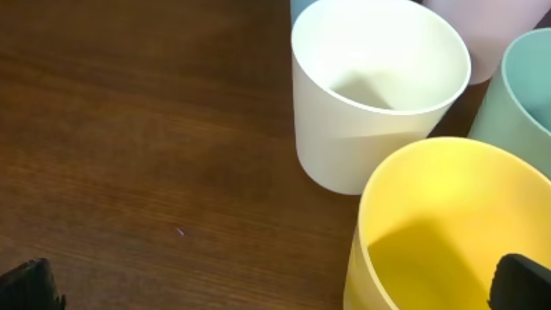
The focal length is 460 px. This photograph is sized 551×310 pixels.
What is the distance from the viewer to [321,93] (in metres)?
0.179

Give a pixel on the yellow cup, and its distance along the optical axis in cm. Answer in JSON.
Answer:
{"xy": [468, 253], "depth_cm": 19.7}

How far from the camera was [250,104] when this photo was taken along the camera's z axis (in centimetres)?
28.2

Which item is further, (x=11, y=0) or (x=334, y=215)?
(x=11, y=0)

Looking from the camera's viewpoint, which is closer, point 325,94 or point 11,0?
point 325,94

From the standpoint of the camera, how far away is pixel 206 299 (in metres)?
0.214

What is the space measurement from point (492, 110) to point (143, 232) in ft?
0.570

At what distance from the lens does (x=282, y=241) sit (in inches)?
9.11

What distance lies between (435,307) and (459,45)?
11.8 centimetres

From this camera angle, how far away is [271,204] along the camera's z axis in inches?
9.57

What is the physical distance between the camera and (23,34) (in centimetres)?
30.8

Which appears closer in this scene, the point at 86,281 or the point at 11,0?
the point at 86,281

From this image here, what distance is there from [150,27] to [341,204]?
186 millimetres

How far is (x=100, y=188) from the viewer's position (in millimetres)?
243

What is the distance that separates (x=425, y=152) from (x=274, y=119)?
0.416 ft

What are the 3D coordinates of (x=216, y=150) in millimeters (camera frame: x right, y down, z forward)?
(-34, -3, 261)

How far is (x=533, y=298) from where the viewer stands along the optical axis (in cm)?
8.3

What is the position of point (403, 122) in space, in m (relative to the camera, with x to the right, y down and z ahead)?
(0.050, -0.013, 0.178)
